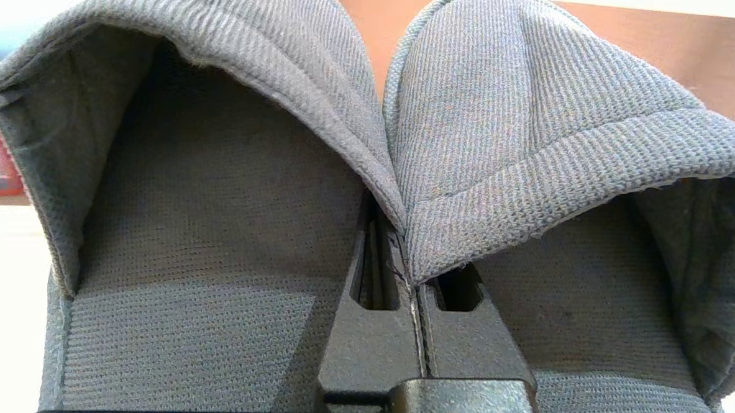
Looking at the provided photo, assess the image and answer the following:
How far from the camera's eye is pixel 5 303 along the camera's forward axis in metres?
0.780

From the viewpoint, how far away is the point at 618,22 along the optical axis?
665 mm

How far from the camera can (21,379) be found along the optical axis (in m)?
0.685

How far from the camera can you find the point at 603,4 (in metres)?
0.650

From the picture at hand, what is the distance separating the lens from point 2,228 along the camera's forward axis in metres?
0.822

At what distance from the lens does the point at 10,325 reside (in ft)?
2.456
